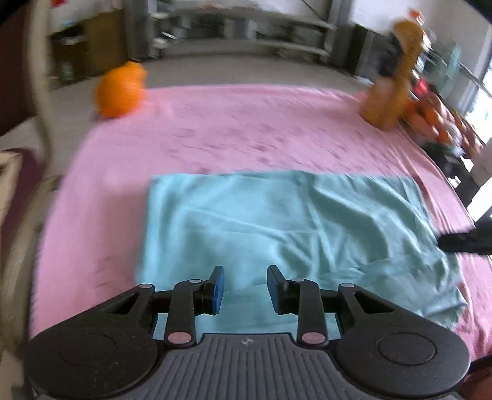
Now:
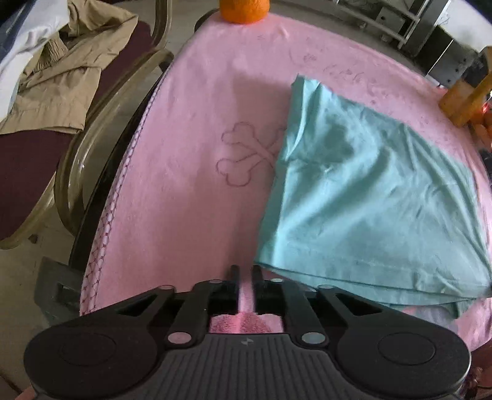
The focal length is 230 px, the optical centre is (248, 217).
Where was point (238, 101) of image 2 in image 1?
[103, 230]
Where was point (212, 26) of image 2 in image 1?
[94, 130]
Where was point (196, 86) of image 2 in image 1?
[71, 220]
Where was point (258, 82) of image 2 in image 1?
[124, 196]
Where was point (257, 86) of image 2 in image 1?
[122, 201]
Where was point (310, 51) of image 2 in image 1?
[188, 123]
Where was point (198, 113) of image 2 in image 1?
[72, 255]
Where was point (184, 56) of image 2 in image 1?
[65, 182]
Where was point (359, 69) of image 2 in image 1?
[248, 121]
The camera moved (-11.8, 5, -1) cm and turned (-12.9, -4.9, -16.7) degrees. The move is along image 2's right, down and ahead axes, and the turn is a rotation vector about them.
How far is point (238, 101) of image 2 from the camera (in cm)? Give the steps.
Same point in image 1: (103, 230)
Lens distortion: too large to triangulate
Depth ~ 22.9 cm
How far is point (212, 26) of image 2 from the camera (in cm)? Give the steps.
Same point in image 1: (94, 130)
Lens distortion: too large to triangulate
Depth ~ 30.3 cm
